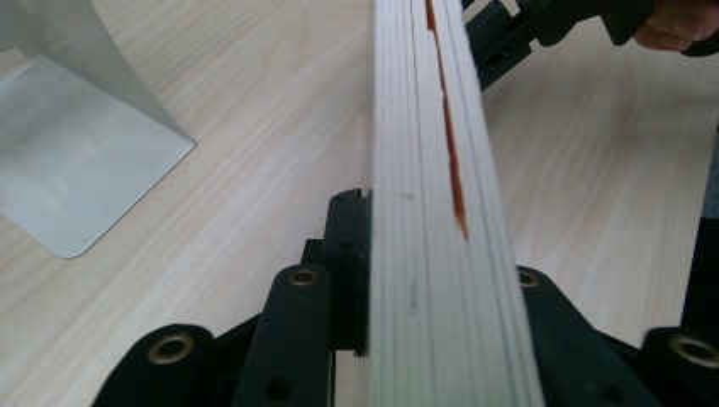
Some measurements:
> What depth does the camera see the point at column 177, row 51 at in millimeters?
I'd estimate 245 mm.
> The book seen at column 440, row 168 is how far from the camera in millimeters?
Close to 71 mm.
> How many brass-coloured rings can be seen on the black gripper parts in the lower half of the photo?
Four rings
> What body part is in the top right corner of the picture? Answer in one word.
Hand
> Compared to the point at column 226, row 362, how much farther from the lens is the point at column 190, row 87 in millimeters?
Estimated 162 mm.
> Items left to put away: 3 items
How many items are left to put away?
There are 3 items left to put away.
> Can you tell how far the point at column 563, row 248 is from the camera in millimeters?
181 mm.
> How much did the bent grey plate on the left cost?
Can't tell from the photo
